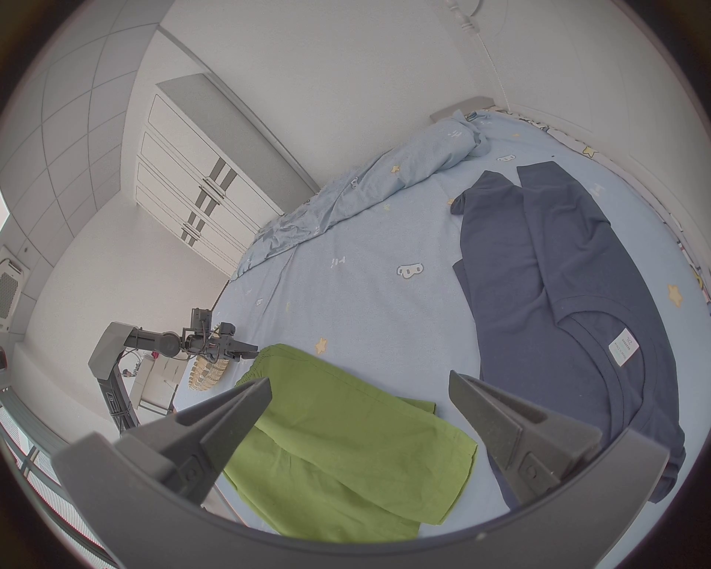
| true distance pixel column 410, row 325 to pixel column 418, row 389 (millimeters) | 98 |
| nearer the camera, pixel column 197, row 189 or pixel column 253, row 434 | pixel column 253, row 434 |
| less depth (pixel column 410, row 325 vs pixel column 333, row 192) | pixel column 410, row 325 |
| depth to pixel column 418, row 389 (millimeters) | 226 |
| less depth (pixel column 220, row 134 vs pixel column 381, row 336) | pixel column 381, row 336 |
